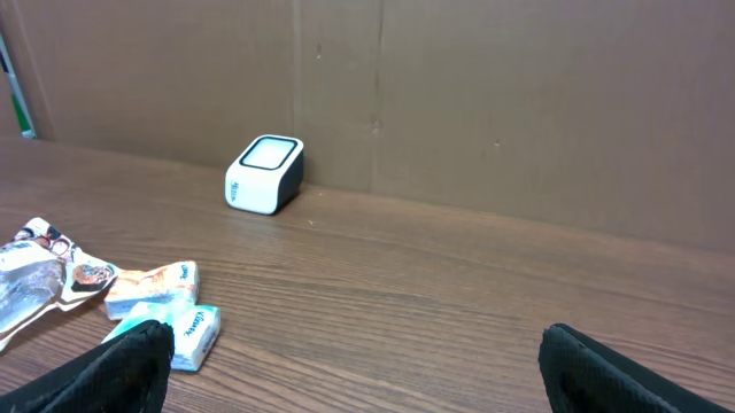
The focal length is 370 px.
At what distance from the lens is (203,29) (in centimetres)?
63.6

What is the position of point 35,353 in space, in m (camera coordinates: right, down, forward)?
(-0.274, 0.124, 0.308)

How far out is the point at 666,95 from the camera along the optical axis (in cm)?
47.7

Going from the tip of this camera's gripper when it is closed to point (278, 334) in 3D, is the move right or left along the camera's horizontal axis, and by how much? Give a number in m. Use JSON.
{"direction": "left", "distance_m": 0.079}

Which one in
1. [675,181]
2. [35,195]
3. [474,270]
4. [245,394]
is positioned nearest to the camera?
[245,394]

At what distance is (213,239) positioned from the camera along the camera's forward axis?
1.601 ft

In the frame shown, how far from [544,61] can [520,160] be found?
0.141m

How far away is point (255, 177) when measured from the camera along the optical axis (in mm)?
543

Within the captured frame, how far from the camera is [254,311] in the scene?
14.48 inches

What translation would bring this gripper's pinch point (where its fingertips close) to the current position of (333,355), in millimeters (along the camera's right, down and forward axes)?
(-26, 96, 229)

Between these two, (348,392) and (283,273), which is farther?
(283,273)

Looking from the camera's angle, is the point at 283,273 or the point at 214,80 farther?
the point at 214,80

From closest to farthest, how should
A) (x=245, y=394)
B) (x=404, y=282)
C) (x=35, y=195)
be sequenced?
(x=245, y=394), (x=404, y=282), (x=35, y=195)

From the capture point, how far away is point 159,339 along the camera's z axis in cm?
8.9

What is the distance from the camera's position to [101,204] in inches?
22.06

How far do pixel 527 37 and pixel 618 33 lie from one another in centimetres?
10.7

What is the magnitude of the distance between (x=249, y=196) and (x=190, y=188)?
152mm

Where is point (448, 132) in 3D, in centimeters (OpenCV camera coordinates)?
(13.0, -11.2, 57.7)

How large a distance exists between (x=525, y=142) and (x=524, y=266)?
192 mm

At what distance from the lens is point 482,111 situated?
0.551 m

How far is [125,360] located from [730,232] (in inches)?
27.91

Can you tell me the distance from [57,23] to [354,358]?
0.897m

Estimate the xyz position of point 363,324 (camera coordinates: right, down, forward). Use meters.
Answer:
(-0.001, 0.116, 0.361)

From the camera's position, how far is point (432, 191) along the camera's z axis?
621 mm

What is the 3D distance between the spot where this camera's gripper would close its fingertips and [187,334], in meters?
0.259

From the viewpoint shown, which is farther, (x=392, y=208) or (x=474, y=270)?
(x=392, y=208)

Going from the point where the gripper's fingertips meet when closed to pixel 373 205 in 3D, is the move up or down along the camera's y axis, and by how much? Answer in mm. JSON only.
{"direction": "up", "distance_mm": 33}
